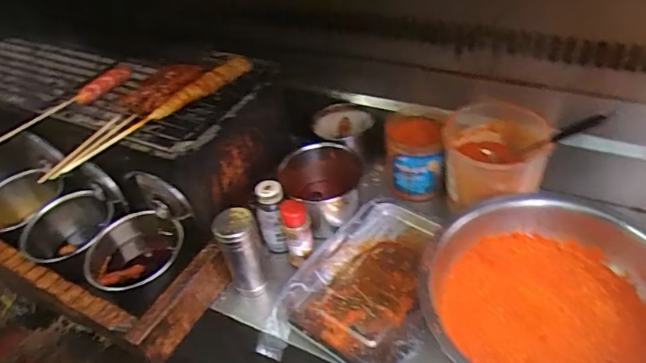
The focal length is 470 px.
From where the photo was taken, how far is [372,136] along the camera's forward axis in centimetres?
102.7

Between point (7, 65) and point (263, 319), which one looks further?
point (7, 65)

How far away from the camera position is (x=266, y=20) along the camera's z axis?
93.4 centimetres

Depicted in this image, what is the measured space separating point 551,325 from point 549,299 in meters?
0.042

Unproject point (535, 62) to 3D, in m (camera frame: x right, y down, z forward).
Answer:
(0.336, -0.187, 0.748)

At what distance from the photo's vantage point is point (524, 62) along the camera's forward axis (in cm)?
75.7

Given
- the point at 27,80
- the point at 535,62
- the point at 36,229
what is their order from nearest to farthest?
the point at 535,62, the point at 36,229, the point at 27,80

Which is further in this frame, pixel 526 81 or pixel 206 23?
pixel 206 23

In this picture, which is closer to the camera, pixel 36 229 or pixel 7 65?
pixel 36 229

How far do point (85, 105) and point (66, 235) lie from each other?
0.840ft

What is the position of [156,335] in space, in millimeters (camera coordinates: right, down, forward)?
(-245, 227, 698)

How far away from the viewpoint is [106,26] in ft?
3.497

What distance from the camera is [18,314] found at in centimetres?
177.5

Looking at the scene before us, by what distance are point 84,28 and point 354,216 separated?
773 mm

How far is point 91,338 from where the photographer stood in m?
1.601

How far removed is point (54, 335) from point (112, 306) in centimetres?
116.2

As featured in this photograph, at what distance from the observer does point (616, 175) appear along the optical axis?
813 millimetres

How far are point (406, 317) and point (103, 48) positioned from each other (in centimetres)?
92.2

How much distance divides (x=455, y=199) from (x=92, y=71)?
2.372ft

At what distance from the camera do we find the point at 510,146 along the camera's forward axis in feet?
2.758

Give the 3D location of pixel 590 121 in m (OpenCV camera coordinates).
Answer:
(0.383, -0.086, 0.679)

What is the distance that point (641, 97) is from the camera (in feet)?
2.349

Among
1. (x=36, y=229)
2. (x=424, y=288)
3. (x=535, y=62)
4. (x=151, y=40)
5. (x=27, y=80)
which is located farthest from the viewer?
(x=151, y=40)
